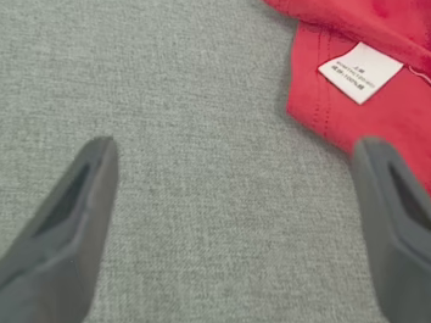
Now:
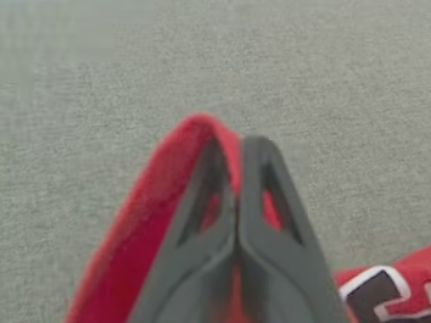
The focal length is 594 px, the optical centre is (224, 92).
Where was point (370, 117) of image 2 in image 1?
hidden
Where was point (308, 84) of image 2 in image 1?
out of view
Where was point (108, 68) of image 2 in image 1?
out of view
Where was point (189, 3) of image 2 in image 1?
out of view
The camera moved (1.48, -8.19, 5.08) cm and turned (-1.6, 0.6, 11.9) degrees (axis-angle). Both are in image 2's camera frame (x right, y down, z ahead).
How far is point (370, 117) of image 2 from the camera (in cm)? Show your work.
Same point in image 1: hidden, so can't triangulate
Estimated depth: about 28.3 cm
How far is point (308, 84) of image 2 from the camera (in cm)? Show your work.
Same point in image 1: out of view, so can't triangulate
Estimated depth: about 29.5 cm
